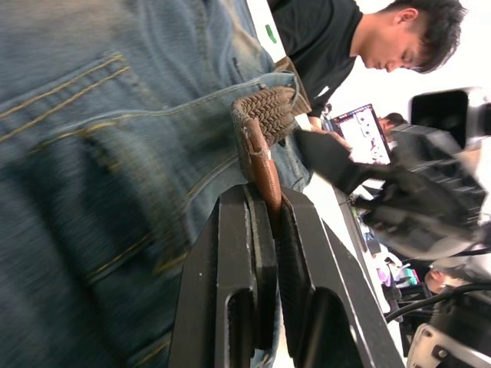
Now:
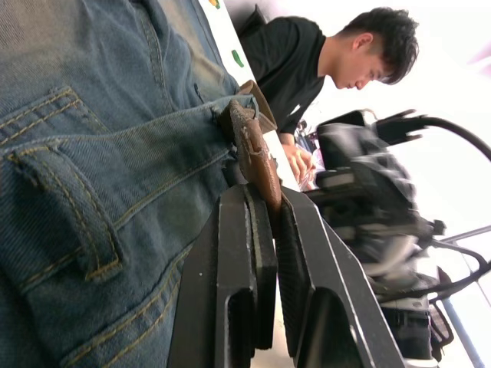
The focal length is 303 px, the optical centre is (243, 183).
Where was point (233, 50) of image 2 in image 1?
[267, 25]
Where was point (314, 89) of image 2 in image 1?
[345, 70]
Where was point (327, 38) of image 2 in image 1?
[364, 15]
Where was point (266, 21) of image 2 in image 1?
out of view
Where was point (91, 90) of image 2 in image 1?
[140, 56]
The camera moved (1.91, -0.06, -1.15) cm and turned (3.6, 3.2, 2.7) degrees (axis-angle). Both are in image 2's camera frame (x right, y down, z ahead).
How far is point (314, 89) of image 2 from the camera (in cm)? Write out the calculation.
In image 1: (345, 70)
Lens distortion: small
Without the rotation = (345, 70) rotated by (-3.6, -3.2, -2.7) degrees = (320, 89)
Disparity in x = 320 − 314 = 6 px, too small to triangulate
Estimated depth ≈ 102.2 cm
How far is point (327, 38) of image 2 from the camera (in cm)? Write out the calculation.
In image 1: (364, 15)
Lens distortion: small
Without the rotation = (364, 15) rotated by (-3.6, -3.2, -2.7) degrees = (334, 37)
Disparity in x = 334 − 327 = 7 px, too small to triangulate
Estimated depth ≈ 97.3 cm
